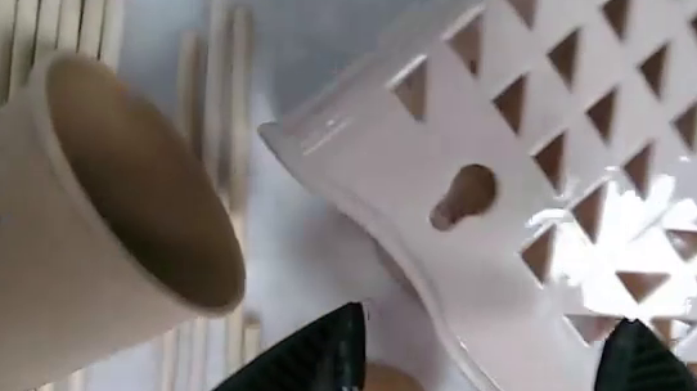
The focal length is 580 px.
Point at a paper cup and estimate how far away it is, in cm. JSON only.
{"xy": [102, 243], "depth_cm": 12.3}
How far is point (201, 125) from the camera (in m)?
0.191
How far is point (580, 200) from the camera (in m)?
0.163
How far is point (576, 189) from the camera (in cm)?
16.2
